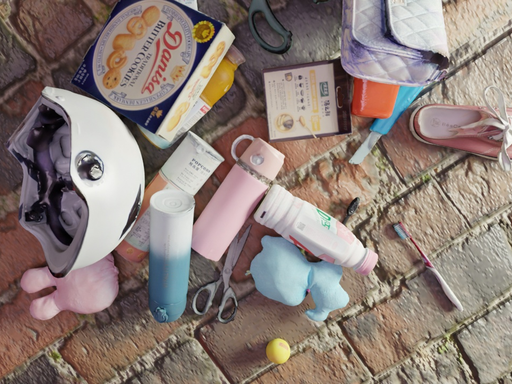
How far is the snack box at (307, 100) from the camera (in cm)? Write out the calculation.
Edges: (265, 102), (351, 93)
Actual size parallel to the image plane: about 13.1 cm
Apparent size = sqrt((351 - 265)^2 + (102 - 93)^2) = 86 px
Focal length: about 490 px
Distance = focal length * actual size / apparent size = 490 * 13.1 / 86 = 74.6 cm
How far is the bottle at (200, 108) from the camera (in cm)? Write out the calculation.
Edges: (148, 140), (244, 57)
Actual size parallel to the image plane: about 19.3 cm
Apparent size = sqrt((244 - 148)^2 + (140 - 57)^2) = 127 px
Distance = focal length * actual size / apparent size = 490 * 19.3 / 127 = 74.5 cm
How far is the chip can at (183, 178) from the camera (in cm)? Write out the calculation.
Edges: (208, 143), (119, 254)
Actual size parallel to the image plane: about 22.3 cm
Apparent size = sqrt((208 - 119)^2 + (254 - 143)^2) = 142 px
Distance = focal length * actual size / apparent size = 490 * 22.3 / 142 = 77.0 cm
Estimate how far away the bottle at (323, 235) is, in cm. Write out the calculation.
Edges: (261, 201), (374, 266)
Actual size parallel to the image plane: about 20.3 cm
Apparent size = sqrt((374 - 261)^2 + (266 - 201)^2) = 130 px
Distance = focal length * actual size / apparent size = 490 * 20.3 / 130 = 76.5 cm
